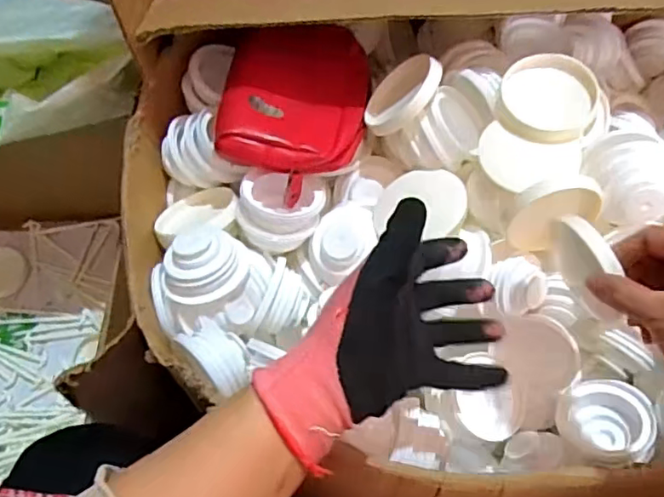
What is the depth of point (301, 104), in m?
0.525
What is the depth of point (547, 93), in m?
0.484
